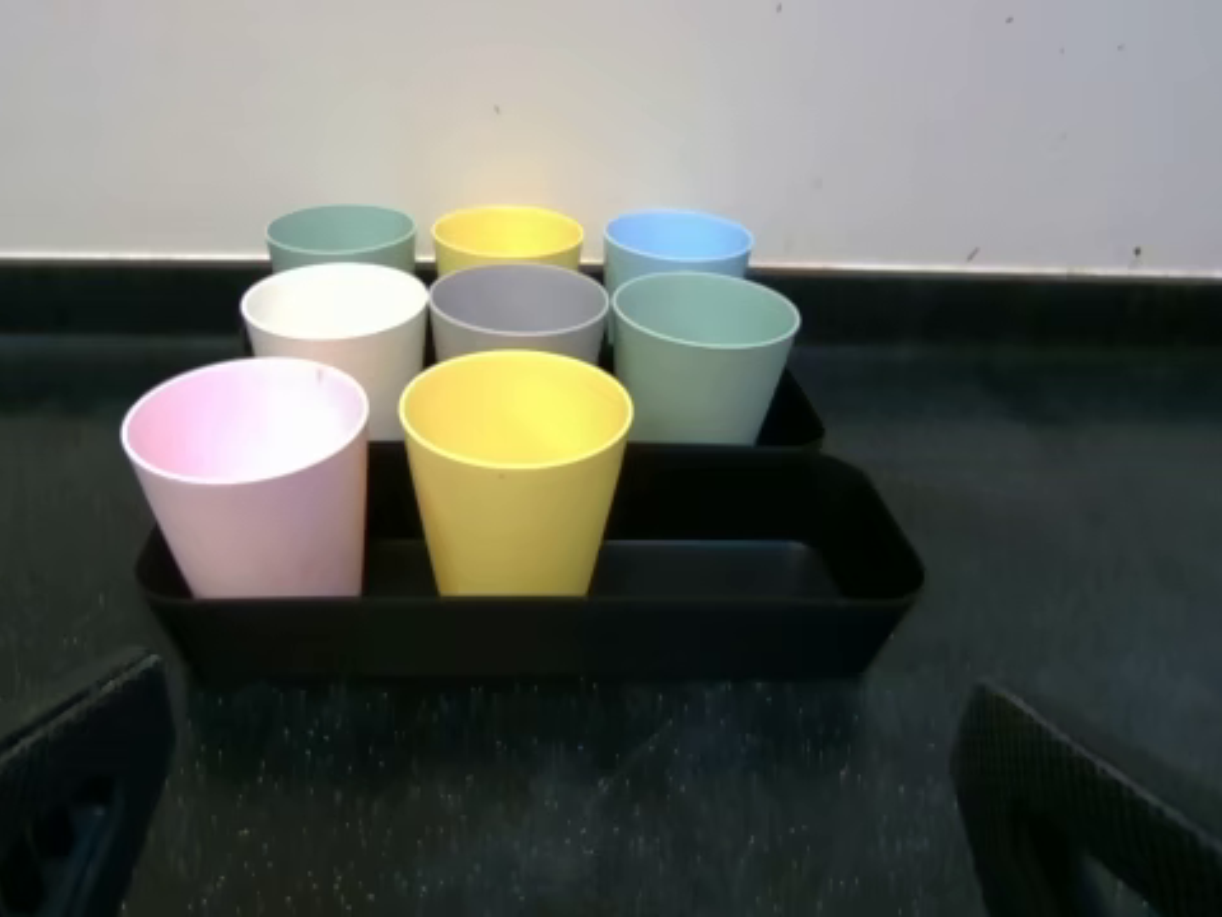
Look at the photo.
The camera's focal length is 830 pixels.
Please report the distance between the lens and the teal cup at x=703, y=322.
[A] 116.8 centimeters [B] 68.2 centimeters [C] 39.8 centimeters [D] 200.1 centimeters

[C]

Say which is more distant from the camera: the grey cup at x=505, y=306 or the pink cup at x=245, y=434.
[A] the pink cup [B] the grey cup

[B]

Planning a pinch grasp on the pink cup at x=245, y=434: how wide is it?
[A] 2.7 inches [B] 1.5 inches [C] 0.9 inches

[A]

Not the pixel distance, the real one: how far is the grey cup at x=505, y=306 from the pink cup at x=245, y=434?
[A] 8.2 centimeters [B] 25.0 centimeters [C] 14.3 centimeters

[C]

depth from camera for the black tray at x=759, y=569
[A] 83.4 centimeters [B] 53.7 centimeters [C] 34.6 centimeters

[C]

